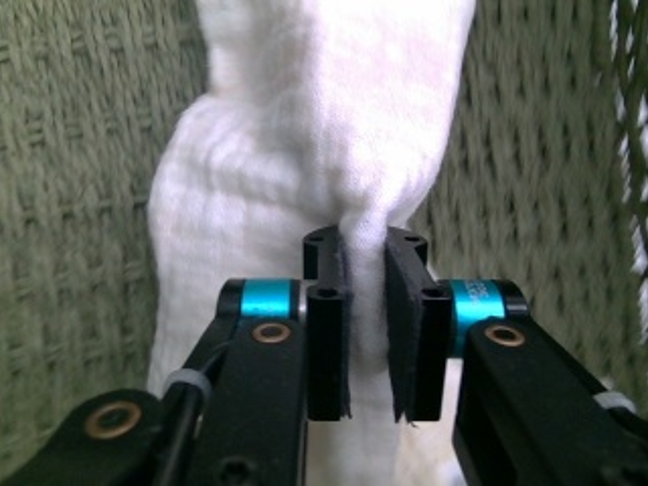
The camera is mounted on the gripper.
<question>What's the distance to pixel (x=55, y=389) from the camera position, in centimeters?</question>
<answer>13</answer>
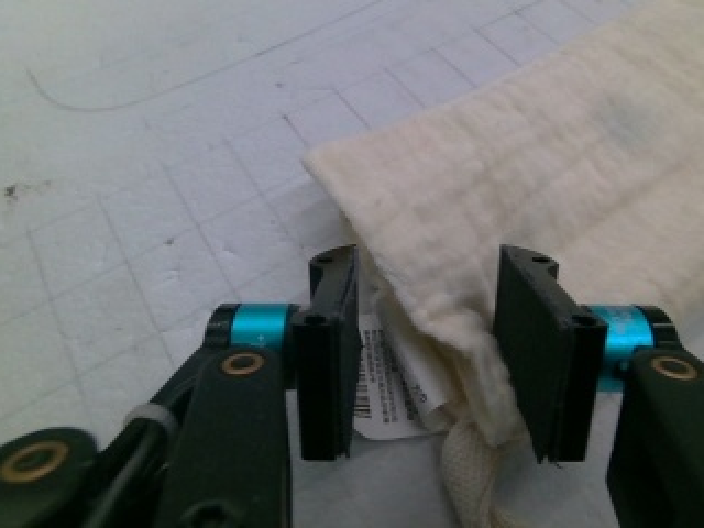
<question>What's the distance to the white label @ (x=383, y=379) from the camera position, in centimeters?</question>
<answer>10</answer>
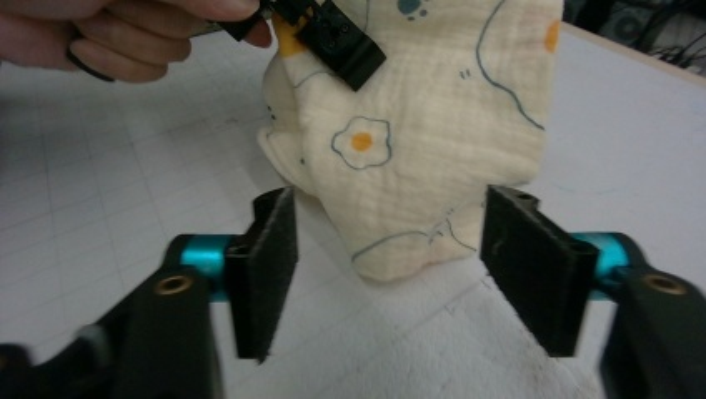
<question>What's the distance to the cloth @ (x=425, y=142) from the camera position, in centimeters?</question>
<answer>16</answer>
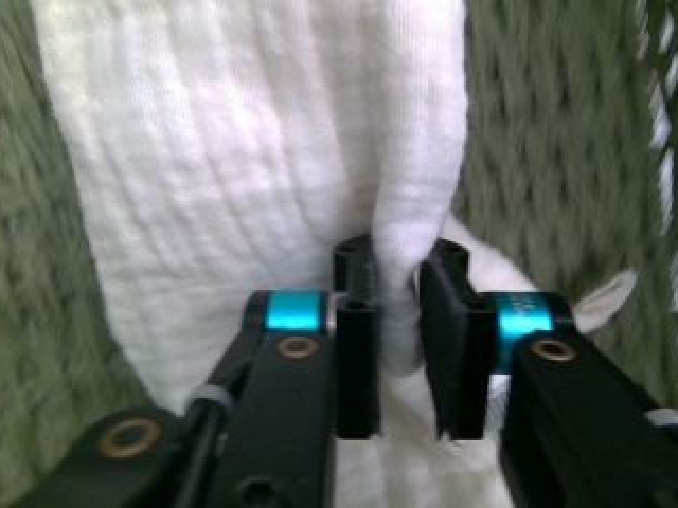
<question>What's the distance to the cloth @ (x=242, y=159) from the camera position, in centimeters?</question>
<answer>9</answer>
